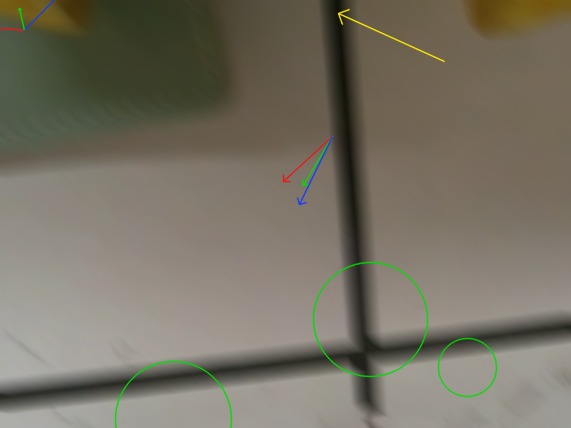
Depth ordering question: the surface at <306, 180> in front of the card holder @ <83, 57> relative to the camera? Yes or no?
no

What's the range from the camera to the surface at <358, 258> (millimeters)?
123 mm

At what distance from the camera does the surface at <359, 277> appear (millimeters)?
124 mm

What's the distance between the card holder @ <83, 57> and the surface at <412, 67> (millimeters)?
59 mm

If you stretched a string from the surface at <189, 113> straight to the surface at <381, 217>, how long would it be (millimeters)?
42 mm

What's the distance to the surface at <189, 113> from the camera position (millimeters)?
108 mm

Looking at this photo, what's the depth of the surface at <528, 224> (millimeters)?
124 mm

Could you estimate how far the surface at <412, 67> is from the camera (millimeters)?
117 mm

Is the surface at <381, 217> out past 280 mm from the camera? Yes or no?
no

